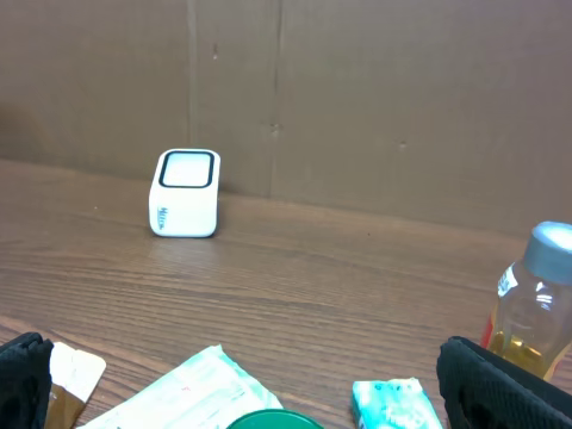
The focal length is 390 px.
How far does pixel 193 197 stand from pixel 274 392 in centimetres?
27.5

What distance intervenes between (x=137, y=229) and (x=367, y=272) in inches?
12.29

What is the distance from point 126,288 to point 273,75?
368 millimetres

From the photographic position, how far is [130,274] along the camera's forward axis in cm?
43.0

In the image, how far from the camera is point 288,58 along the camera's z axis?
56.1 centimetres

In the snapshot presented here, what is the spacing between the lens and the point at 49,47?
2.115 ft

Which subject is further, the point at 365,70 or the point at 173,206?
the point at 365,70

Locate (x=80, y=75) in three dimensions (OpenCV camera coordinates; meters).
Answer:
(-0.364, -0.247, 0.652)

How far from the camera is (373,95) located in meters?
0.56

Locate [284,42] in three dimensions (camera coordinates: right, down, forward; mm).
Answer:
(-3, -247, 553)

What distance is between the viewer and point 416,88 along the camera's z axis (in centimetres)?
54.0

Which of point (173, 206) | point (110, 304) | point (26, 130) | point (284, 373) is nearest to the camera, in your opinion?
point (284, 373)

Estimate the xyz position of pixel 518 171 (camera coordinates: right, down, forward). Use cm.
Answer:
(31.9, -6.0, 55.5)

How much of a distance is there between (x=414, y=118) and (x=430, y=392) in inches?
14.61

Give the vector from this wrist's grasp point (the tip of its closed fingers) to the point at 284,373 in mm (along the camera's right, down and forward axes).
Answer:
(6, 98, 228)

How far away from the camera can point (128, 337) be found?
1.122ft

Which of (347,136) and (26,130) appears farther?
(26,130)

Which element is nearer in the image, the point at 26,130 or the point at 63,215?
the point at 63,215

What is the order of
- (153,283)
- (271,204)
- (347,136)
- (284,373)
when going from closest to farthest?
1. (284,373)
2. (153,283)
3. (347,136)
4. (271,204)

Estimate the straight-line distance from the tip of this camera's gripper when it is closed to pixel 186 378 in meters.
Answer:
0.22

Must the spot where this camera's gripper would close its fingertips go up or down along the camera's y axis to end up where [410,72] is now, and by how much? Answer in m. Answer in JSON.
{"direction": "up", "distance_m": 0.227}

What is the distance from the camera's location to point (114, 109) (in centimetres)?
66.1

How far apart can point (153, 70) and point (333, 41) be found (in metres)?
0.29

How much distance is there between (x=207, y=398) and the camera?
0.871 feet

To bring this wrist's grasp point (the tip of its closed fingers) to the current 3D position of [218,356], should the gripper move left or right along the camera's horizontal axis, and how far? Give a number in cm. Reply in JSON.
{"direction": "left", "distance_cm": 4.6}

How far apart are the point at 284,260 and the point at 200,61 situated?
1.120 ft

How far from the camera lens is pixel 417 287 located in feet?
1.48
